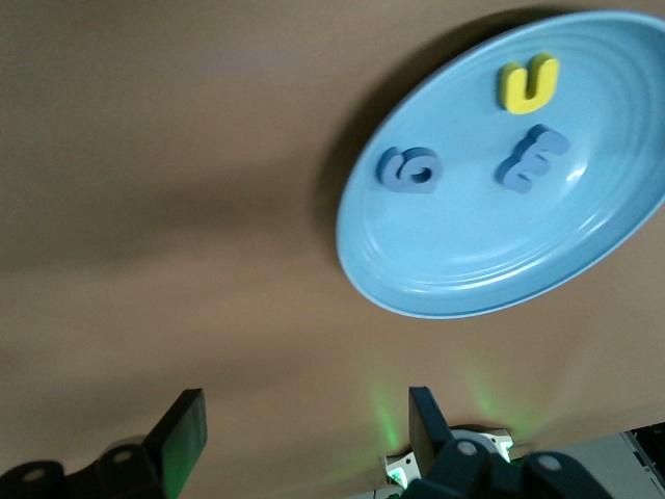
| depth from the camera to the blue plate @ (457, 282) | 27.6 centimeters |
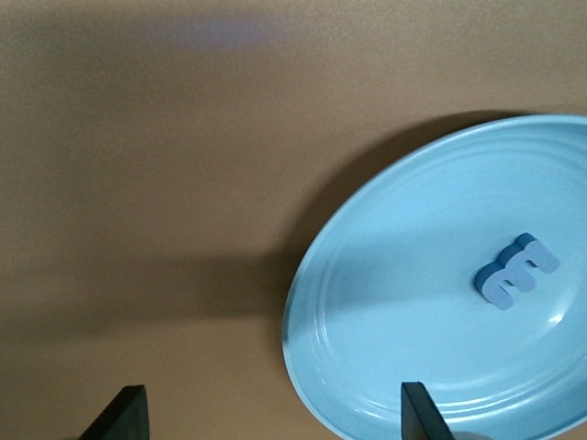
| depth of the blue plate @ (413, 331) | 21.9 centimeters |
